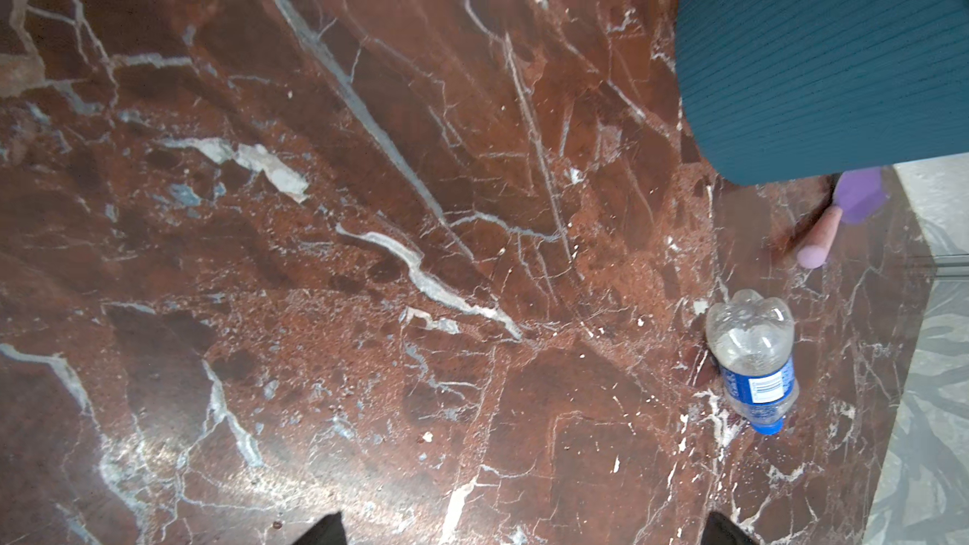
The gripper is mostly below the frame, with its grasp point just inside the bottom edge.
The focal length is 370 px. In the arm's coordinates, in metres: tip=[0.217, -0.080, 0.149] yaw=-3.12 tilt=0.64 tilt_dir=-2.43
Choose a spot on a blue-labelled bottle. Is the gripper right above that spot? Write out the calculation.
Blue-labelled bottle: at (752, 322)
Where the gripper would land: (397, 403)
Error right in the picture: about 0.263 m
Error up in the picture: about 0.039 m
Picture right, in the arm's axes = (cos(yaw), sin(yaw)) = (cos(-3.12), sin(-3.12)) = (-1.000, -0.022)
Picture up, in the arm's axes = (-sin(yaw), cos(yaw)) = (0.022, -1.000)
Move = error right * picture right + error up * picture up = 0.263 * (-1.000, -0.022) + 0.039 * (0.022, -1.000) = (-0.262, -0.045) m
Target = tip + move = (0.217, -0.080) + (-0.262, -0.045) = (-0.045, -0.125) m
Length of the move = sqrt((-0.262)^2 + (-0.045)^2) = 0.266 m
Lined up (within 0.02 m)? 0.266 >= 0.02, so no
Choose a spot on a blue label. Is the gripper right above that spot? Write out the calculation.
Blue label: at (756, 390)
Where the gripper would land: (397, 403)
Error right in the picture: about 0.290 m
Error up in the picture: about -0.018 m, after correcting for the viewing angle (in raw pixels, the point is above the landing spot)
Picture right, in the arm's axes = (cos(yaw), sin(yaw)) = (cos(-3.12), sin(-3.12)) = (-1.000, -0.022)
Picture up, in the arm's axes = (-sin(yaw), cos(yaw)) = (0.022, -1.000)
Move = error right * picture right + error up * picture up = 0.290 * (-1.000, -0.022) + (-0.018) * (0.022, -1.000) = (-0.290, 0.012) m
Target = tip + move = (0.217, -0.080) + (-0.290, 0.012) = (-0.073, -0.068) m
Length of the move = sqrt((-0.290)^2 + 0.012^2) = 0.290 m
Lined up (within 0.02 m)? 0.290 >= 0.02, so no
